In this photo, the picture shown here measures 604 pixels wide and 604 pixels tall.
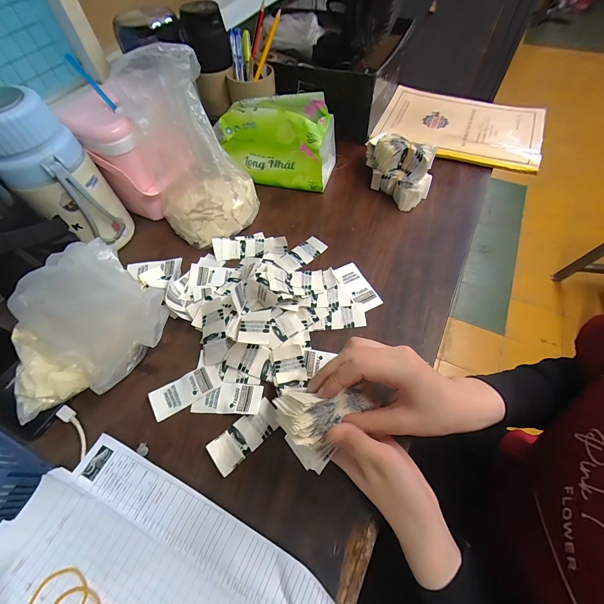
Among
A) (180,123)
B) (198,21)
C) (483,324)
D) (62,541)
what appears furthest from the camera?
(483,324)

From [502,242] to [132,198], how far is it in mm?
1518

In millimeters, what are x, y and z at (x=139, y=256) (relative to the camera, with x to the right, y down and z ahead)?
(-253, -72, 462)

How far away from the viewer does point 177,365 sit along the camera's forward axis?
14.06 inches

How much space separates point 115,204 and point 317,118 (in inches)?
13.26

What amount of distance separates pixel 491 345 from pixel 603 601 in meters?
1.066

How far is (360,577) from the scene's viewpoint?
25.6 centimetres

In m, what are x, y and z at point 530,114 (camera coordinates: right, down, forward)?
(0.445, -0.365, 0.578)

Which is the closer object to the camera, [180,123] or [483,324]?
[180,123]

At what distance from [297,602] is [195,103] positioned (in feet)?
1.716

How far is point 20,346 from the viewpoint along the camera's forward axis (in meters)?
0.329

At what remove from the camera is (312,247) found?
1.450ft

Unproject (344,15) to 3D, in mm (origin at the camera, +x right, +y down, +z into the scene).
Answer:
(80, -540, 559)

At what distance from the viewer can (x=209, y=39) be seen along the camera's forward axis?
47.9 cm

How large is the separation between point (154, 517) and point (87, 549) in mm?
52

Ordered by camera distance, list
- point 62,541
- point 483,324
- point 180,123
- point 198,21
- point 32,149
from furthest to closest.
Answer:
point 483,324
point 198,21
point 180,123
point 32,149
point 62,541

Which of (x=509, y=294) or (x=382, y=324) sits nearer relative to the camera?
(x=382, y=324)

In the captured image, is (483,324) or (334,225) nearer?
(334,225)

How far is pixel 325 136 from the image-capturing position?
0.452 meters

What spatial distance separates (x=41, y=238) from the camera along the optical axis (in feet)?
1.101

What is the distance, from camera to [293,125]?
1.434ft

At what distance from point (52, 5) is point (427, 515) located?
67.9 centimetres

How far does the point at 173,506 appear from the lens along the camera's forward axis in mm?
264
